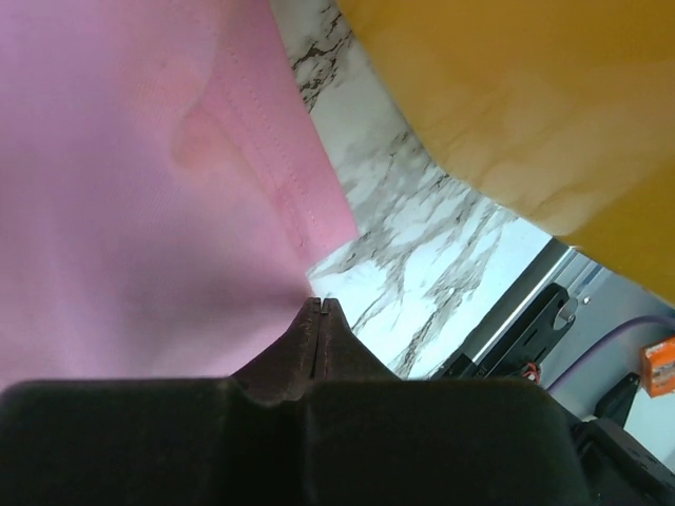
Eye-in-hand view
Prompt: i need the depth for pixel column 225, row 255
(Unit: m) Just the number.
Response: 0.127

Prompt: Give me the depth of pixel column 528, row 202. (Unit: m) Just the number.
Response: 0.120

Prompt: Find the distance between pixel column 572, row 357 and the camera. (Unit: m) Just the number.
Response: 0.411

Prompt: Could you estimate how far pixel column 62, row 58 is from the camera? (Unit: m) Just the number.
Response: 0.083

